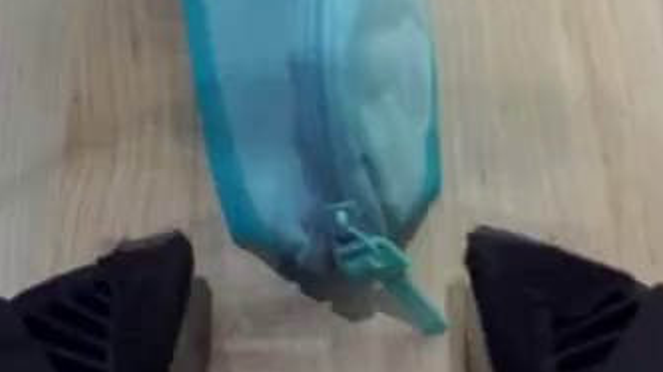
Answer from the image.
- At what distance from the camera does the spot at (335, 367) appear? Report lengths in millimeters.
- ~234 mm
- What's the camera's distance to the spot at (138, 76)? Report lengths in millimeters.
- ~265 mm
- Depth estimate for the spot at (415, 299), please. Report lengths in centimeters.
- ~23.1 cm
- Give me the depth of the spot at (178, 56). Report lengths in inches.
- ~10.6 in
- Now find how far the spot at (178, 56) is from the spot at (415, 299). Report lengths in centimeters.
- ~12.4 cm
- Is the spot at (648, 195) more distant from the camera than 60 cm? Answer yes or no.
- no
